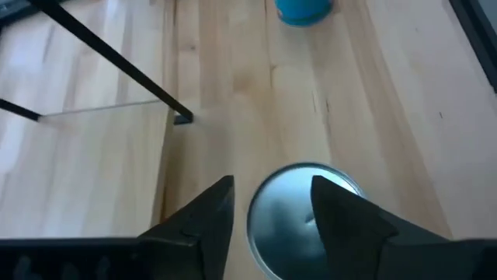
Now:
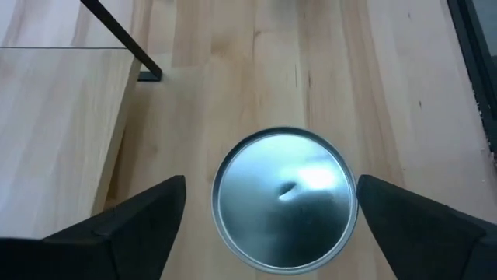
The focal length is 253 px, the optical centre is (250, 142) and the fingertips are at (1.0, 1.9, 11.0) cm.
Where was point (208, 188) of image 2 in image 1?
[243, 217]
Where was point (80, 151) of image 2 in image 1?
[133, 194]
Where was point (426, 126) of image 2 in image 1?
[451, 137]
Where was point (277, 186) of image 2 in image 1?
[300, 215]
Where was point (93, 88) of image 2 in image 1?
[138, 139]
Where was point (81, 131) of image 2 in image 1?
[132, 176]
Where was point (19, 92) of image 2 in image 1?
[80, 149]
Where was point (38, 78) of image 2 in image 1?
[94, 134]
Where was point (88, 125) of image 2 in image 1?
[138, 171]
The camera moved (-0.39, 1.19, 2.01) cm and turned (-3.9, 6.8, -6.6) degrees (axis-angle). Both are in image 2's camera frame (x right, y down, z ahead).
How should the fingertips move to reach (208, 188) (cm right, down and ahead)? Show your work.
Match in image 1: (243, 217)
Lens distortion: small
With the camera's turn undone = (243, 217) rotated by (3.9, -6.8, 6.6) degrees = (206, 196)
Disparity in y = 196 − 188 = 8 px, too small to triangulate
Depth by eye ≈ 22.4 cm
Right of the camera = (x − centre x) × depth ÷ focal length = (208 − 250) × 22.4 ÷ 253 = -3.7 cm
Down from the camera = (y − centre y) × depth ÷ focal length = (188 − 142) × 22.4 ÷ 253 = 4.1 cm
Offset = (right, down, depth) − fingertips = (-3.7, 4.1, 22.4) − (1.0, 1.9, 11.0) = (-4.7, 2.2, 11.4) cm
Between the fingers? no
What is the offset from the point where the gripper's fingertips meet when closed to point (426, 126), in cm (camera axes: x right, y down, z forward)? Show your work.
Match in image 1: (451, 137)
Lens distortion: small
With the camera's turn undone = (451, 137) rotated by (3.9, -6.8, 6.6) degrees = (406, 141)
Disparity in x = 406 − 426 = -20 px
Pixels from centre = 406 − 250 = 156 px
Depth = (focal length × move right − pixels from centre × move ahead) ÷ disparity = (253 × (-0.39) − 156 × 2.01) ÷ (-20) = (-98.67 − 313.56) ÷ (-20) = -412.23 ÷ (-20) = 20.6 cm
Right of the camera ≈ 14.5 cm
Down from the camera ≈ -1.3 cm
Offset = (right, down, depth) − fingertips = (14.5, -1.3, 20.6) − (1.0, 1.9, 11.0) = (13.5, -3.2, 9.6) cm
Between the fingers? no
